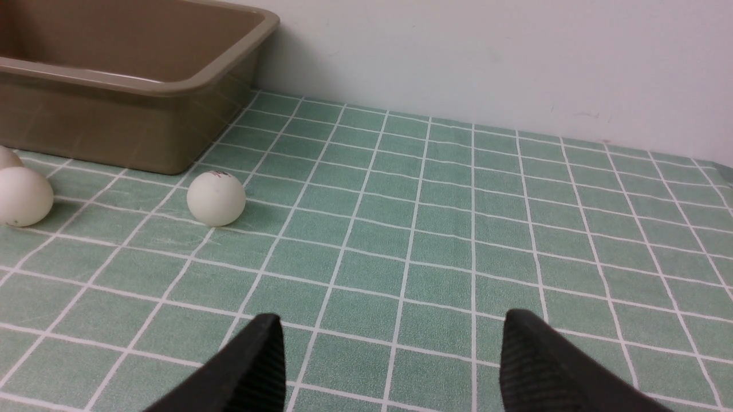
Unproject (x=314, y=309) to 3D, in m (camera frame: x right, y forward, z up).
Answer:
(-0.040, 0.327, -0.059)

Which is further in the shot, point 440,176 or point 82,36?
point 82,36

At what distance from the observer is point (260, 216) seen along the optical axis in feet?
1.310

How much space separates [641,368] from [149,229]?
1.112 feet

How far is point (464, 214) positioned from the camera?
43.7 cm

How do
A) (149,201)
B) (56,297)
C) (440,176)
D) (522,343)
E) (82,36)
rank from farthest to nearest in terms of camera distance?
(82,36) → (440,176) → (149,201) → (56,297) → (522,343)

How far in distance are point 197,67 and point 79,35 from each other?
12.9 centimetres

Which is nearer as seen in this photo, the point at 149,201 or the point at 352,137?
the point at 149,201

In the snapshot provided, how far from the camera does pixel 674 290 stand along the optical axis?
391mm

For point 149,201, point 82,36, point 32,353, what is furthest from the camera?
point 82,36

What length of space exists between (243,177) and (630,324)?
318mm

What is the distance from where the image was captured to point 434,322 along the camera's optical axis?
1.085 ft

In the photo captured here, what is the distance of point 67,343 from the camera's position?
28.2 cm

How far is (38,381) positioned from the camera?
0.261m

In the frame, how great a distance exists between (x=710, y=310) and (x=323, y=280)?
11.03 inches

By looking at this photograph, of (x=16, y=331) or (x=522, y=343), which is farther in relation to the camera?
(x=16, y=331)

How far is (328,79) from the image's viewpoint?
0.583 m

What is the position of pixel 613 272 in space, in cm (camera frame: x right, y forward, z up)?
(18.0, 40.0, -4.3)

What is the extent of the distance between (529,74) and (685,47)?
14.9 cm

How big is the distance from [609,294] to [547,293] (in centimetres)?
4.9

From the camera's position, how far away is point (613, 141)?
1.922 feet

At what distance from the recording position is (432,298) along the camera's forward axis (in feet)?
1.144

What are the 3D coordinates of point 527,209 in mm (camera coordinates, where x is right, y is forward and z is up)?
(131, 457, 6)
